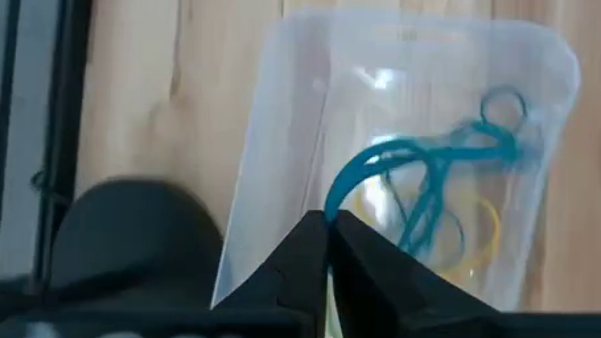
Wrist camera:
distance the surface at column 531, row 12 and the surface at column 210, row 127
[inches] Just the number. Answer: 8.8
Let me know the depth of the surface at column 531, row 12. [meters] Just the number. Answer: 0.244
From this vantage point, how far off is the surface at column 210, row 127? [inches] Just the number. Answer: 12.6
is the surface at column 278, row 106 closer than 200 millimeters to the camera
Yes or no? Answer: No
